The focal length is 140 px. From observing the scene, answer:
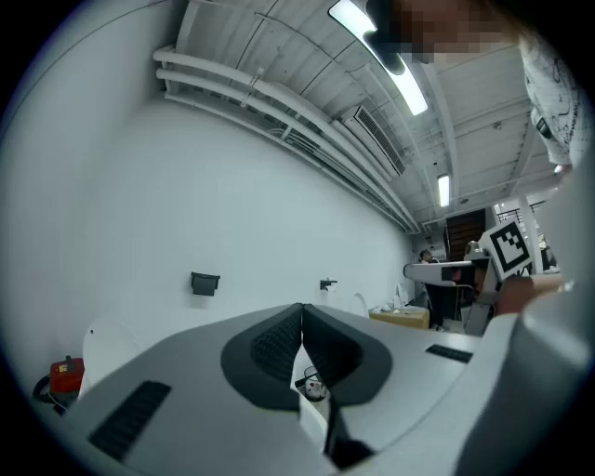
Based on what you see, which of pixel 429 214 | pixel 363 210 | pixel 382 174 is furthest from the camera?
pixel 429 214

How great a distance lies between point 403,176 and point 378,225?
1056mm

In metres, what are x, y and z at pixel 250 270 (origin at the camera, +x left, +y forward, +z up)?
(0.366, 1.020, -0.249)

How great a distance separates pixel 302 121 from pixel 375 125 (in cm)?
82.6

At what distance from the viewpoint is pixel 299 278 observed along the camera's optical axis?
1270 mm

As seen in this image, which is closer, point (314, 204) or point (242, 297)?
point (242, 297)

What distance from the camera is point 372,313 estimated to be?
1648mm

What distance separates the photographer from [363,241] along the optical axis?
2.098 m

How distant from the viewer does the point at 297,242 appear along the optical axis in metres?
1.341

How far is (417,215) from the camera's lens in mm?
3216

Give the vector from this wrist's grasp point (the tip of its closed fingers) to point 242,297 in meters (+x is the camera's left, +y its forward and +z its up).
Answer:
(0.420, 0.828, -0.389)

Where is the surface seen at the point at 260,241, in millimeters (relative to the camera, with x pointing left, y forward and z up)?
(310, 1120, -32)

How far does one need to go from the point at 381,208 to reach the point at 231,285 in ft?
9.435

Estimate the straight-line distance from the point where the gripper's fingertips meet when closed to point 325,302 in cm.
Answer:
146.2

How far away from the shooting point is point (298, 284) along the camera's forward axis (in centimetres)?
124.7

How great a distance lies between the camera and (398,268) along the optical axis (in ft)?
9.796

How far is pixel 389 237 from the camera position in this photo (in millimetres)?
2877

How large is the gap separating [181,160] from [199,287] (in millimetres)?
959

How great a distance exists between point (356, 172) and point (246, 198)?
1.485 meters

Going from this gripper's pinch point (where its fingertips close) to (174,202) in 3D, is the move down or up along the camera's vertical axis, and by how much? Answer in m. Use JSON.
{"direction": "up", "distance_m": 0.296}

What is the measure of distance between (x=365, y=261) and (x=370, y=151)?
157.7 centimetres

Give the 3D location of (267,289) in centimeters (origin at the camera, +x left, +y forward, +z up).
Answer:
(25.1, 106.6, -41.6)

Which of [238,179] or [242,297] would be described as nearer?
[242,297]

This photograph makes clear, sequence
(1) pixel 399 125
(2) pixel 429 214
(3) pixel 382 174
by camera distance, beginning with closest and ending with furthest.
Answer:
(1) pixel 399 125, (3) pixel 382 174, (2) pixel 429 214

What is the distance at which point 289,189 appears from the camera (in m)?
1.409

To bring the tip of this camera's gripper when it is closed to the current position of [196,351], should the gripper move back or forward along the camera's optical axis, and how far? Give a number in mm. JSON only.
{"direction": "back", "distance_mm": 61}
